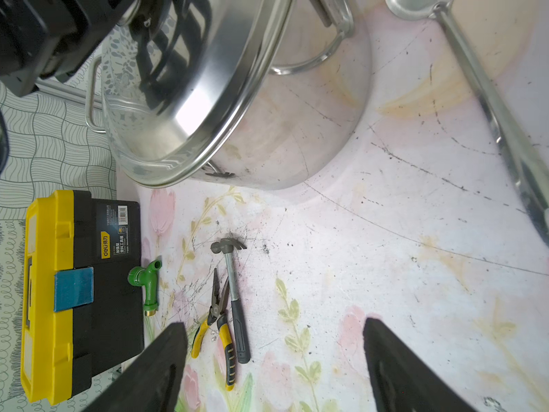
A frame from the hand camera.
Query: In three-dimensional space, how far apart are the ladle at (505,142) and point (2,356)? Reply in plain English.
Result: Around 34.9 in, point to point.
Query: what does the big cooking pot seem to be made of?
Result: it looks like it's made of shiny stainless steel.
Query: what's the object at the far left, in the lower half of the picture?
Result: a yellow and black toolbox
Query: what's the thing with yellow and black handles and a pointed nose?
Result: it's a pair of needle-nose pliers.
